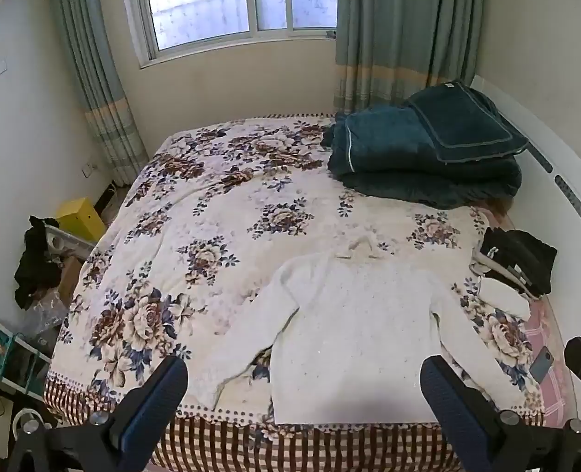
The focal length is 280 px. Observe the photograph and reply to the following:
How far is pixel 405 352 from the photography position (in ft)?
2.140

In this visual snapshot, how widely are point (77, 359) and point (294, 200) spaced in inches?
38.56

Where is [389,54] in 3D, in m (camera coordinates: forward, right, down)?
(1.368, 0.555, -1.103)

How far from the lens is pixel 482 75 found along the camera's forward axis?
47.68 inches

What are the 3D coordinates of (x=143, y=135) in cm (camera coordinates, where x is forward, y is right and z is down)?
(192.0, -113.6, -82.1)

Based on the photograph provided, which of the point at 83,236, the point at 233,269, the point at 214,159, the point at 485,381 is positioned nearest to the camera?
the point at 485,381

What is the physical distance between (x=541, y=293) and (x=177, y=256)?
1302mm

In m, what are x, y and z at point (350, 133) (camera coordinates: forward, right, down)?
(1.101, 0.240, -0.425)

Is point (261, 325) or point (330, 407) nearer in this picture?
point (330, 407)

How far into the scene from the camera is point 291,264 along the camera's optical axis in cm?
87.2

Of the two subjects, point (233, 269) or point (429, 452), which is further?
point (233, 269)

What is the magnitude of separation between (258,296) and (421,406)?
0.540m

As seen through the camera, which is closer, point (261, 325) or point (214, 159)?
point (261, 325)

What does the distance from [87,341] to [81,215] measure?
1.120 meters

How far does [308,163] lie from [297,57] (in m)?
0.838

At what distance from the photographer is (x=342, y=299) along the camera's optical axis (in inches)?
30.59

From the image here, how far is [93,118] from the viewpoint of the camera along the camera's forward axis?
64.62 inches

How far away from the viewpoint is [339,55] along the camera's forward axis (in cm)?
141.4

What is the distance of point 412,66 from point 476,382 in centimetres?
167.8

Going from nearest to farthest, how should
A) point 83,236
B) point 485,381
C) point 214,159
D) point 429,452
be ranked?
point 429,452, point 485,381, point 214,159, point 83,236

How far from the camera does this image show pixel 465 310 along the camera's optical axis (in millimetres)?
742

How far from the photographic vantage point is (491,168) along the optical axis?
83.4 cm

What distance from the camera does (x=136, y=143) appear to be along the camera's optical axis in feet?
6.251
